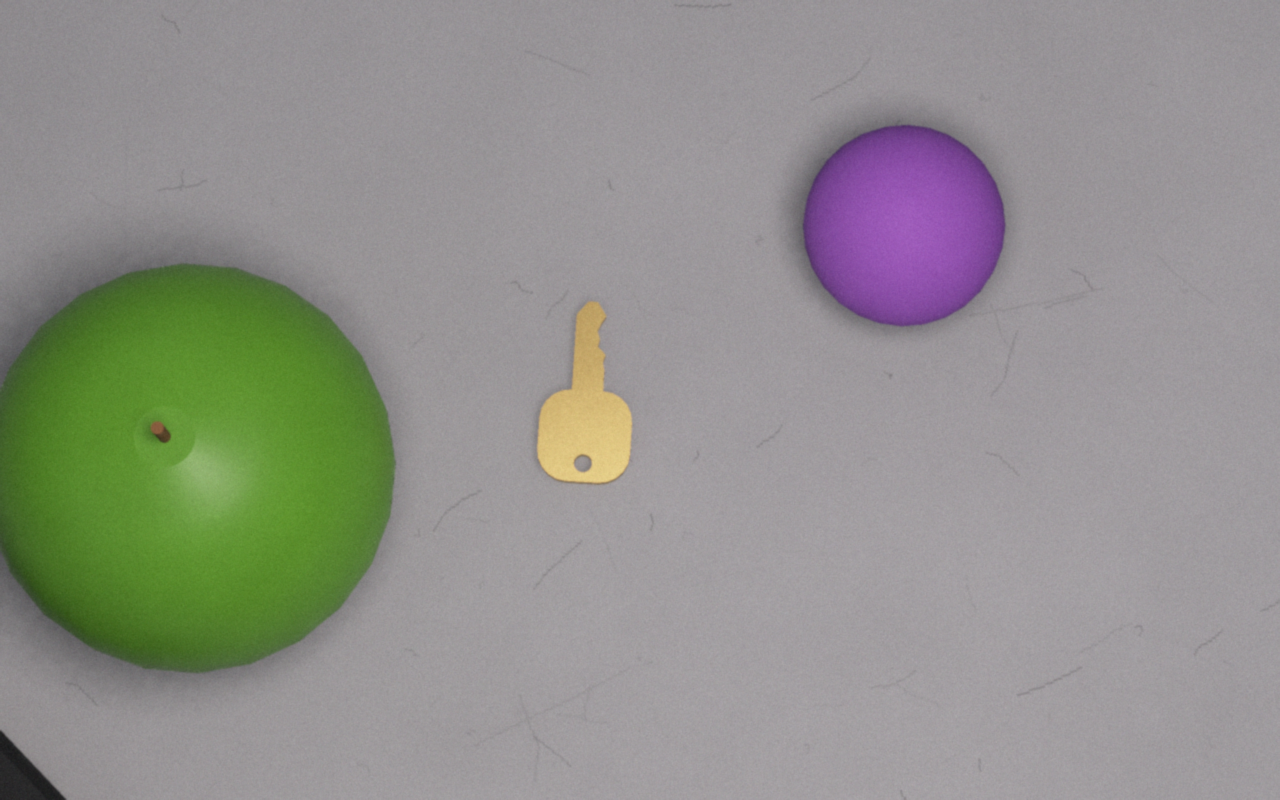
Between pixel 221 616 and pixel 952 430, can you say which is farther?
pixel 952 430

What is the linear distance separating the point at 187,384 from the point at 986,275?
0.172 metres

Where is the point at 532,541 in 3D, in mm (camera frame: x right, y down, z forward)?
(-23, 30, 733)

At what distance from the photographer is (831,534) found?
0.734 m

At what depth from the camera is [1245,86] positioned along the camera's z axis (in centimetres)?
75.1

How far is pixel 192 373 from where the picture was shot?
0.663 metres

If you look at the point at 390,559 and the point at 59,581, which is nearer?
the point at 59,581

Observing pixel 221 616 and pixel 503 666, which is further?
pixel 503 666

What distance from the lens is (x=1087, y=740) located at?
28.58 inches

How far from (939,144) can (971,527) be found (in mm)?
84

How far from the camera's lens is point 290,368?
26.37 inches

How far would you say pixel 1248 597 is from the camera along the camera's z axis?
73.1 centimetres

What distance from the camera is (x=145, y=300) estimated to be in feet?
2.213

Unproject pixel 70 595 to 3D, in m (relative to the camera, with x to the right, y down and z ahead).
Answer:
(-0.112, 0.039, 0.671)

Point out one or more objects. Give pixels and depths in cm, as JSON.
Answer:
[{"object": "ball", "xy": [904, 225], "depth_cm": 70.2}]

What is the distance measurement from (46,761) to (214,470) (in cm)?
10.1

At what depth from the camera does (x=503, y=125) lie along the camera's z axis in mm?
750

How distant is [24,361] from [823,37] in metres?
0.193
